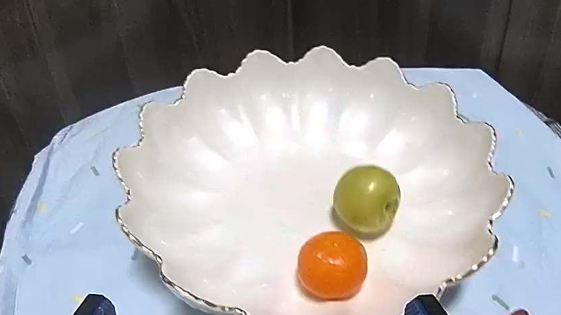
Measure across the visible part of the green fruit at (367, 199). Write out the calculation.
Actual size ≈ 4.8 cm
Edges: (336, 186), (396, 212)
Size in the image = √((396 − 336)² + (212 − 186)²) = 65 px
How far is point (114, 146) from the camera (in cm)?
40.7
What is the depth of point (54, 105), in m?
0.49
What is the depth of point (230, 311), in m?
0.21
